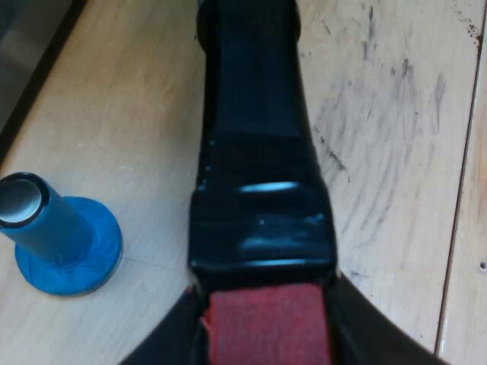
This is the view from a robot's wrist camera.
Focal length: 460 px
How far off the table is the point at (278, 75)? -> approximately 15.2 centimeters
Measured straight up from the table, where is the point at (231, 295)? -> approximately 15.8 centimeters
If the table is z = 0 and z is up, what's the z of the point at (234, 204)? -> approximately 15.9 centimeters
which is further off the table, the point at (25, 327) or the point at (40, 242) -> the point at (40, 242)
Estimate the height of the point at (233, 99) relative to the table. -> approximately 15.3 centimeters
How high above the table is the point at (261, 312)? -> approximately 15.8 centimeters
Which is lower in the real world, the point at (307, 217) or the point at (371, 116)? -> the point at (371, 116)
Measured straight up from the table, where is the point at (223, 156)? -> approximately 15.7 centimeters
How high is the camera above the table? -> approximately 23.6 centimeters
